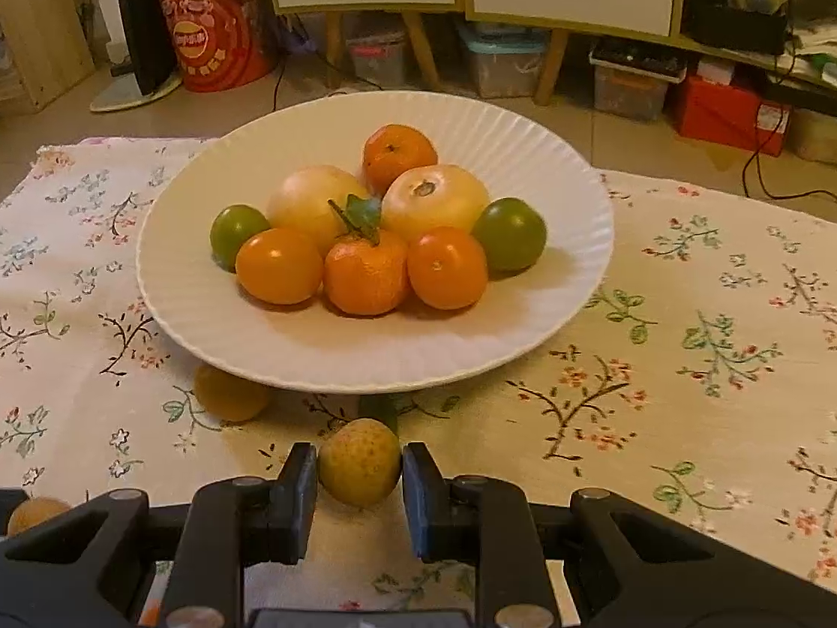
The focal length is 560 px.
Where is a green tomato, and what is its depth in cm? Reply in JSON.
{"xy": [511, 232], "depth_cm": 21.1}
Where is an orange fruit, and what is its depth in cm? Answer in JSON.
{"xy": [448, 267], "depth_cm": 20.2}
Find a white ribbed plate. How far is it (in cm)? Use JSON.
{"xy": [310, 348], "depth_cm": 20.3}
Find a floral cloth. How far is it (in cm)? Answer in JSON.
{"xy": [760, 368], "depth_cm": 19.4}
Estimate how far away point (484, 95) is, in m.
1.037
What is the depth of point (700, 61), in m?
0.802
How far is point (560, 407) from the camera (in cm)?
19.9
